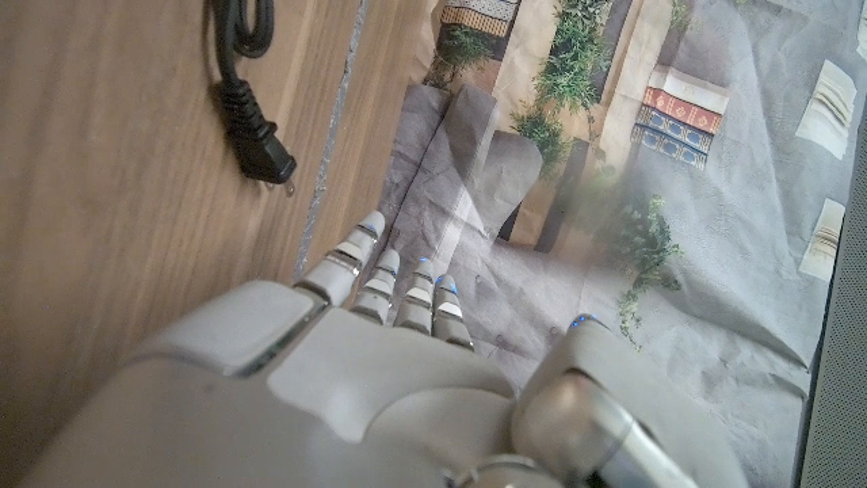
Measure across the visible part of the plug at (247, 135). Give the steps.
Real size ≈ 2.3 cm
Endpoints: (231, 144), (272, 122)
Size in the image = √((272 - 231)² + (144 - 122)²) = 47 px
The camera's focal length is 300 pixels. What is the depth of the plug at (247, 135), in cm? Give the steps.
Depth = focal length · real size / size in the image = 300 · 2.3 / 47 = 14.7 cm
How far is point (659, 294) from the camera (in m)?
0.557
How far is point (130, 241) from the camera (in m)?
0.115
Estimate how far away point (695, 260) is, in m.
0.525
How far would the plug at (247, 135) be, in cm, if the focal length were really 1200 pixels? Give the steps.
Depth = focal length · real size / size in the image = 1200 · 2.3 / 47 = 58.7 cm
